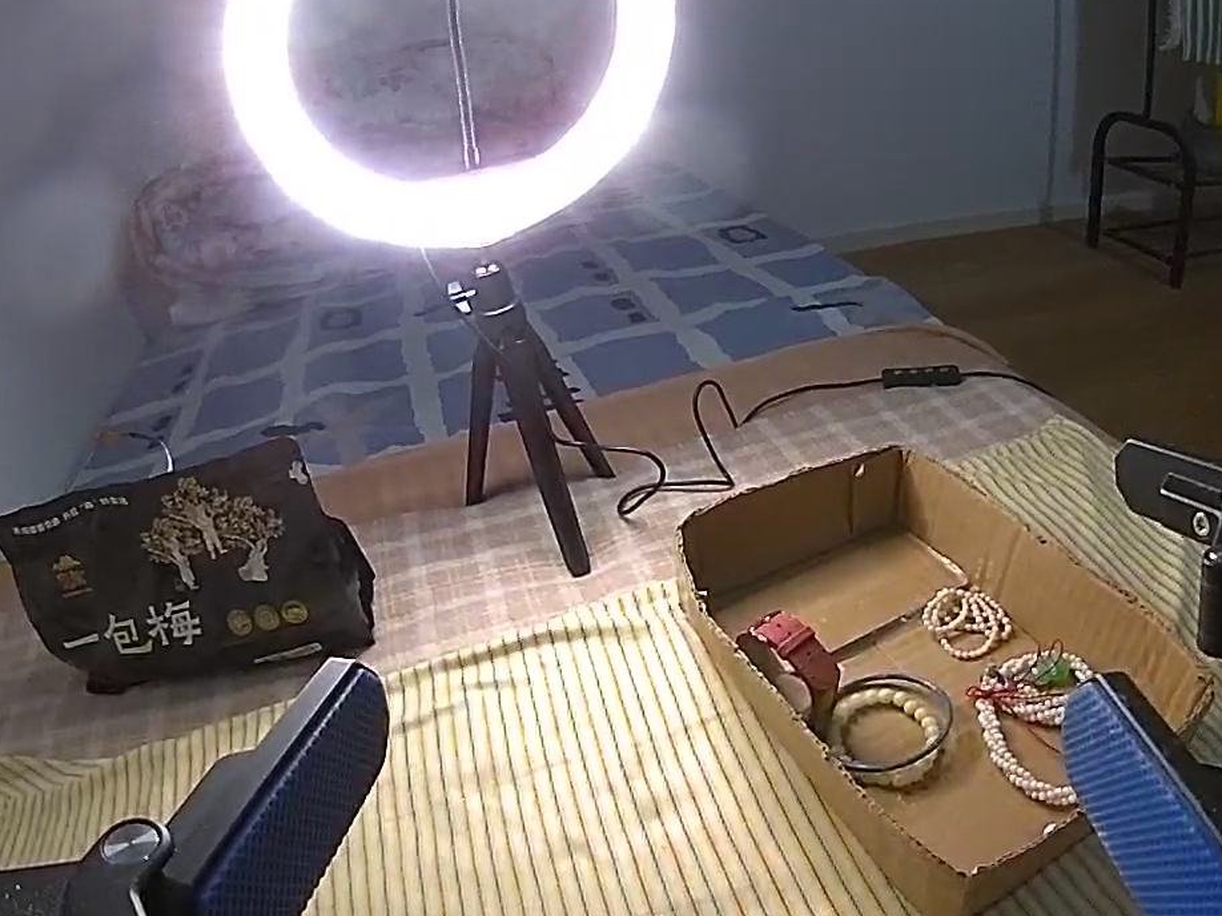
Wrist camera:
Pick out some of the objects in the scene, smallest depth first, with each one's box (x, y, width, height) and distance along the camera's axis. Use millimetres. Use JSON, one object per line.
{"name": "red watch", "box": [737, 611, 104, 120], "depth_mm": 375}
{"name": "beaded bracelet", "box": [968, 647, 128, 162], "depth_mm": 396}
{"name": "bangle bracelet", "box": [825, 674, 128, 114], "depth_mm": 403}

